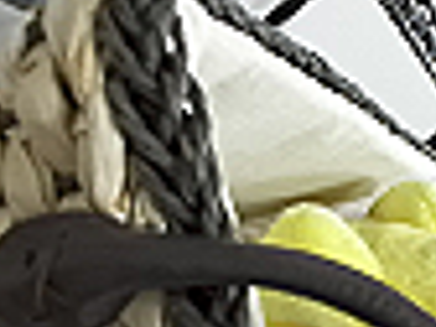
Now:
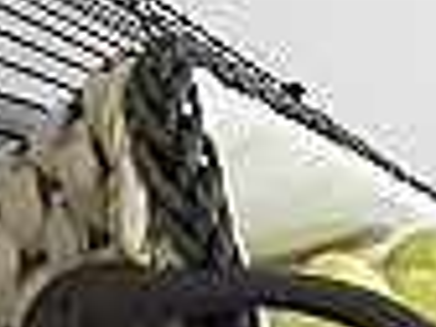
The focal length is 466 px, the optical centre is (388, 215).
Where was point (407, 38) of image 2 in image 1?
out of view
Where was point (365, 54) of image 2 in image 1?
out of view
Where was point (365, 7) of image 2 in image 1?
out of view
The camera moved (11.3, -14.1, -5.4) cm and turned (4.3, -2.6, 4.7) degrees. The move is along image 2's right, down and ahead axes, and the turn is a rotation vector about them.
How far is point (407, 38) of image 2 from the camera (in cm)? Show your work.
In image 1: out of view, so can't triangulate
Depth ~ 92.6 cm
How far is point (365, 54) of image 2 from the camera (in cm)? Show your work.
In image 1: out of view, so can't triangulate
Depth ~ 89.5 cm
